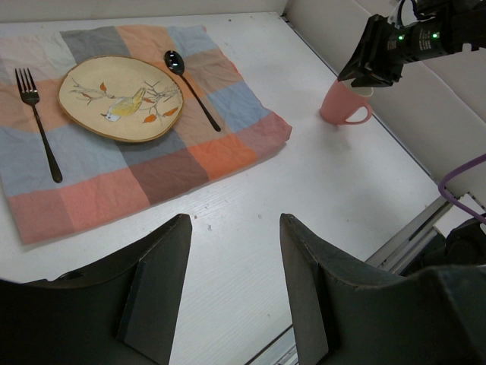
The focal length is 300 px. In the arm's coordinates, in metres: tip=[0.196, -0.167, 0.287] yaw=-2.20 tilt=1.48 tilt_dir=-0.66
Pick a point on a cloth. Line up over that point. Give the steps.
Cloth: pixel (115, 179)
Going straight down, the gripper lands at: (171, 317)
Offset right in the picture: about -0.107 m
Offset up in the picture: about 0.186 m
Picture right, in the arm's axes = (cos(yaw), sin(yaw)) = (cos(-2.20), sin(-2.20)) = (-0.589, -0.808)
Picture up, in the arm's axes = (-sin(yaw), cos(yaw)) = (0.808, -0.589)
Move = offset right * picture right + offset up * picture up = -0.107 * (-0.589, -0.808) + 0.186 * (0.808, -0.589) = (0.213, -0.023) m
Goal = tip + move = (0.196, -0.167) + (0.213, -0.023) = (0.409, -0.190) m
Length of the move = sqrt(0.213^2 + (-0.023)^2) = 0.214 m
Lined up before moving (within 0.02 m)? 0.214 >= 0.02, so no
